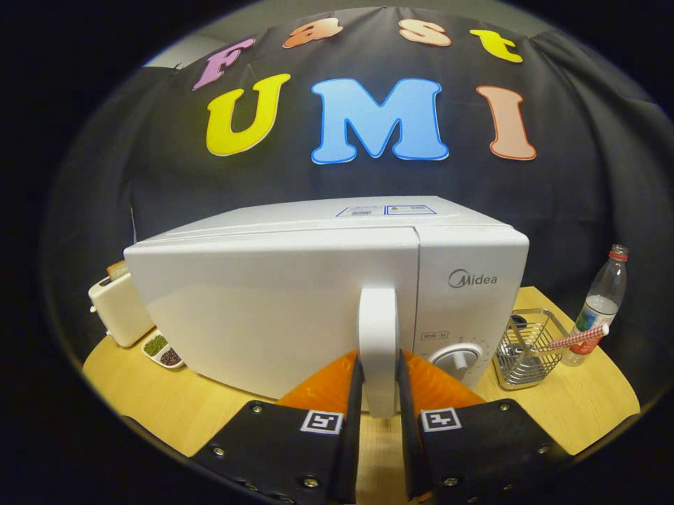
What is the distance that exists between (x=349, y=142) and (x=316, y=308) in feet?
1.687

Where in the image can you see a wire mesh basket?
(528, 348)

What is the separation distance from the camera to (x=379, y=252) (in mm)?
116

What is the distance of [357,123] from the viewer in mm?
490

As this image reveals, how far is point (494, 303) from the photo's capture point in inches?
4.50

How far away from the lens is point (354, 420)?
2.65 inches

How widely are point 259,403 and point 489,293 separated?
0.139 metres

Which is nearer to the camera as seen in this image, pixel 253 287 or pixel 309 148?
pixel 253 287

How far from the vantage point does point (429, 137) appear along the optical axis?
468 mm

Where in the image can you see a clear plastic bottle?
(601, 303)

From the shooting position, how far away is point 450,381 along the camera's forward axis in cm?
8.4

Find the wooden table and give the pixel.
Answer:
(206, 407)

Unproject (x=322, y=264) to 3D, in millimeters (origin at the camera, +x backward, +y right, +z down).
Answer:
(-125, -8, 8)

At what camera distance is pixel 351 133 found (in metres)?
0.502

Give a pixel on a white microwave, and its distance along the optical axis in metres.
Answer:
(473,252), 0.106 metres

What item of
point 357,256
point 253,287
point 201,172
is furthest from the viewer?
point 201,172

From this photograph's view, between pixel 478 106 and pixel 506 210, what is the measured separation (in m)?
0.346

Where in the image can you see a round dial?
(456, 359)

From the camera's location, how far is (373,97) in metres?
0.461

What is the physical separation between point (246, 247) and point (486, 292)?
0.147 metres

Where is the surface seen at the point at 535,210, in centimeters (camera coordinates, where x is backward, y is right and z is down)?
(-44.0, 52.4, -14.2)

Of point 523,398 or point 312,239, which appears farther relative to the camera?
point 523,398

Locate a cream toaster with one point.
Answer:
[116, 308]
